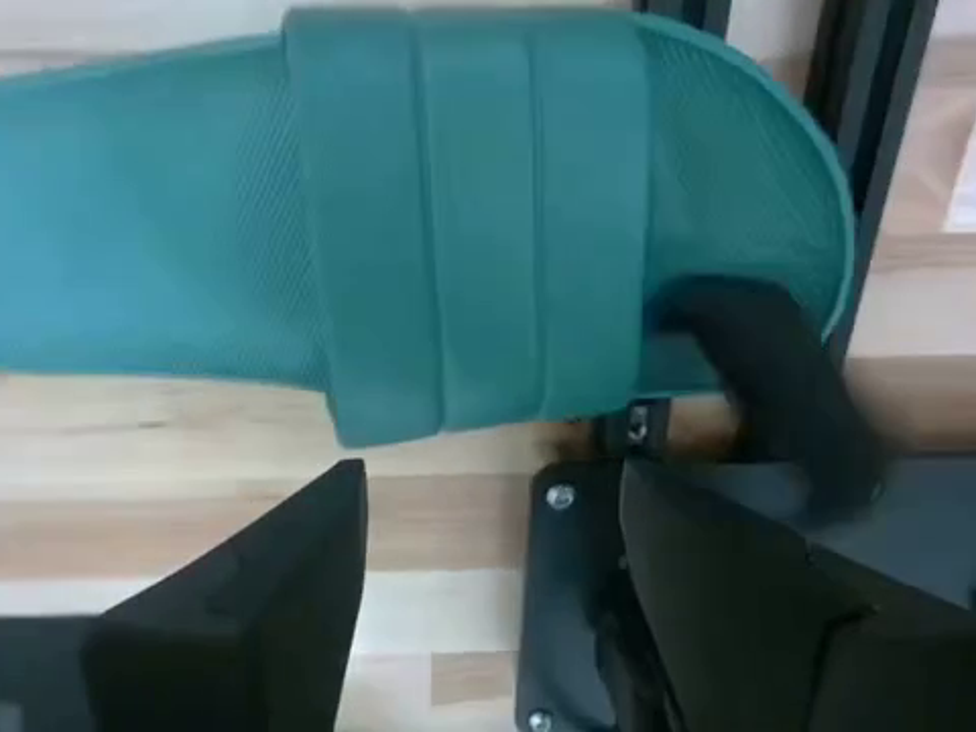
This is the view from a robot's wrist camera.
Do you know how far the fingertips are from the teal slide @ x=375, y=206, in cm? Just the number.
6.5
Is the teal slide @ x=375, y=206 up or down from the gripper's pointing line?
up
